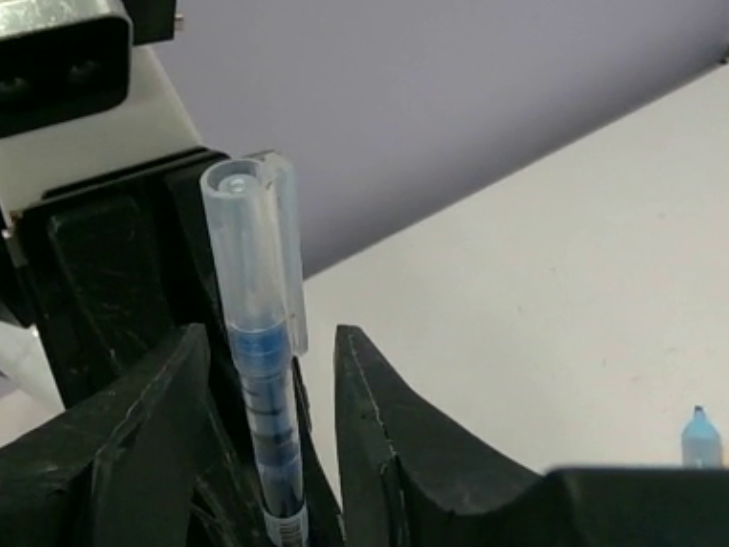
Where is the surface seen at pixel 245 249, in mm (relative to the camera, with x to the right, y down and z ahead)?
(-19, -4, 120)

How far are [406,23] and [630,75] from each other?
1.045 ft

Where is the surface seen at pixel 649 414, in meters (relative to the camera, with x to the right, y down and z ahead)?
(0.206, 0.102, 0.569)

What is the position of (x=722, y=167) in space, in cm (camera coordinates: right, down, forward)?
(34.2, -10.3, 74.9)

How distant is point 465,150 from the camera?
0.844 m

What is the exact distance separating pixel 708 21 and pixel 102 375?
925mm

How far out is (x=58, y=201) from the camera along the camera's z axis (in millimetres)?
183

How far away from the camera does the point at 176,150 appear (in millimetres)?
206

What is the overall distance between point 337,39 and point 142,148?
1.769ft

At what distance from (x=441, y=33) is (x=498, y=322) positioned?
297 mm

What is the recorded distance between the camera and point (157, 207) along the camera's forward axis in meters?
0.193

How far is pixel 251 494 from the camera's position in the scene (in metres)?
0.174

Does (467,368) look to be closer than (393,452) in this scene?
No

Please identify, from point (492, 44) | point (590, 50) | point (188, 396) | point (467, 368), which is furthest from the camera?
point (590, 50)

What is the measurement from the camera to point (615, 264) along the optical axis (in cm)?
69.0

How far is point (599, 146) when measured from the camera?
824 mm

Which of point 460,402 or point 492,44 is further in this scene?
point 492,44

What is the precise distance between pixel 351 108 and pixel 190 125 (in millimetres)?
561

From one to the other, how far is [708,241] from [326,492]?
0.590m

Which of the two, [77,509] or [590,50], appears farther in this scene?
[590,50]

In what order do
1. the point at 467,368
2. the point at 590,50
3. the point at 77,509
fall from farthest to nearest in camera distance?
the point at 590,50
the point at 467,368
the point at 77,509

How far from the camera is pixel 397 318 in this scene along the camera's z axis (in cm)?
70.8

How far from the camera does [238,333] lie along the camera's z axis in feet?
0.431
